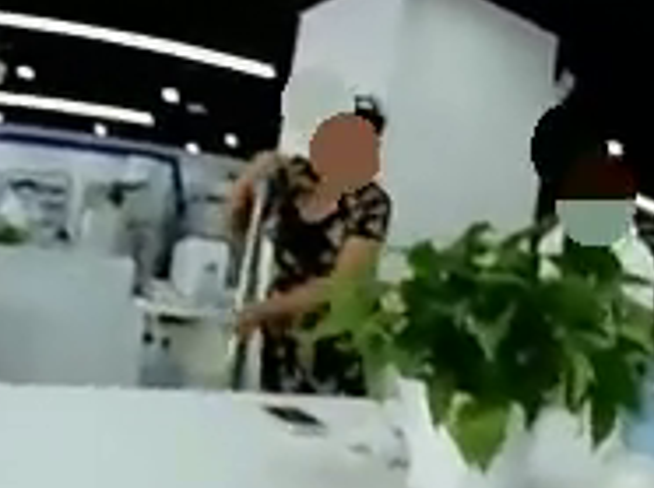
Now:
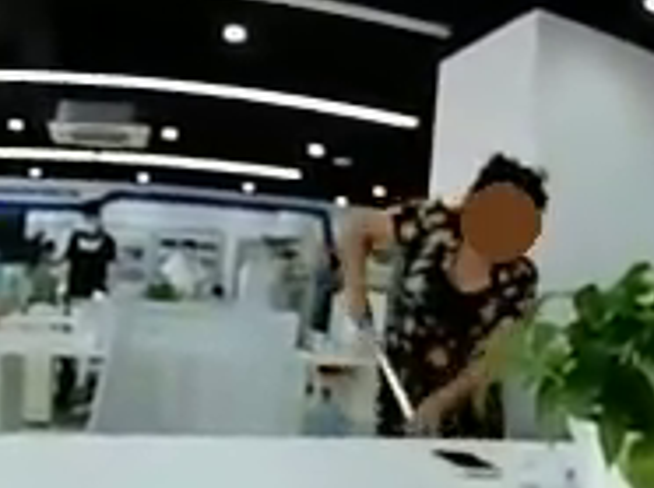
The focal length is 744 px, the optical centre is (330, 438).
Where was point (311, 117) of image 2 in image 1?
[168, 61]
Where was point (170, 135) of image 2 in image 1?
[26, 73]
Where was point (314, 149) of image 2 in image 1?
[168, 94]
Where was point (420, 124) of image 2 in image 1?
[276, 74]
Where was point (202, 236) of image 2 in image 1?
[48, 179]
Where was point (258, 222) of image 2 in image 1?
[107, 166]
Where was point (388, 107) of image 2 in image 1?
[246, 54]
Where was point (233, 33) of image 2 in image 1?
out of view
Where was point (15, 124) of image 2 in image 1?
out of view
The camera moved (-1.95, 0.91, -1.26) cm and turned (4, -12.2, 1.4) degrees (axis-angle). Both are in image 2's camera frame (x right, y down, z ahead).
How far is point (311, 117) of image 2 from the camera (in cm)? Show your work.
Match in image 1: (168, 61)
Lens distortion: too large to triangulate
Depth by eye ≈ 487.0 cm
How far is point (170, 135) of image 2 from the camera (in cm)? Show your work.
Match in image 1: (26, 73)
Lens distortion: too large to triangulate
Depth by eye ≈ 483.2 cm
